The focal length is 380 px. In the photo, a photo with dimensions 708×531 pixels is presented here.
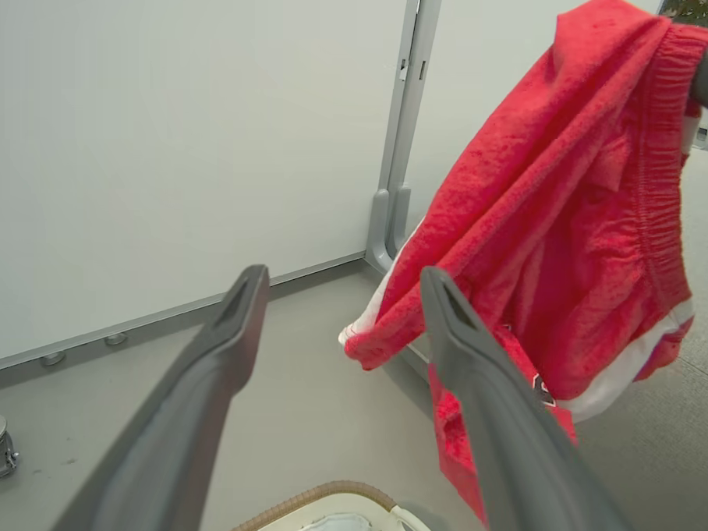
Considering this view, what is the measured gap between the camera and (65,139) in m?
0.448

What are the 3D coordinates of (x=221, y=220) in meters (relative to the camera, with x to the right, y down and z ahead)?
(-0.229, -0.079, 0.643)

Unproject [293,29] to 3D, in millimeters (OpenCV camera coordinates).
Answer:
(-90, -358, 555)

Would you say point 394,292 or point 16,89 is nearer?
point 394,292

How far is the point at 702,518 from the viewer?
352 millimetres

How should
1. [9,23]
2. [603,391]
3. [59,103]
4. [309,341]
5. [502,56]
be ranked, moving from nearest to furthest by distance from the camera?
[603,391] < [9,23] < [59,103] < [309,341] < [502,56]

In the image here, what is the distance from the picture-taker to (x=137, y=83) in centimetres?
46.7

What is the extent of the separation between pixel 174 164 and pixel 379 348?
1.547 ft

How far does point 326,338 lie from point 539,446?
28.60 inches

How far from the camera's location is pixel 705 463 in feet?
1.142

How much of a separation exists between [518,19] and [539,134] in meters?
0.851

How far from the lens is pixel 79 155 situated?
0.468 m

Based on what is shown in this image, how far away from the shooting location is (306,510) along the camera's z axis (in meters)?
0.385

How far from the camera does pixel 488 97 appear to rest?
0.897 meters

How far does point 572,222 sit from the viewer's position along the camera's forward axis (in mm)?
205

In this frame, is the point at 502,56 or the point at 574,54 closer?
the point at 574,54

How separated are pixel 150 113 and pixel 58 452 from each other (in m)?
0.503

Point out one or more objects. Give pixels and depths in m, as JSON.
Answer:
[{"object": "hanging garment", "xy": [558, 246], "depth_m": 0.215}]
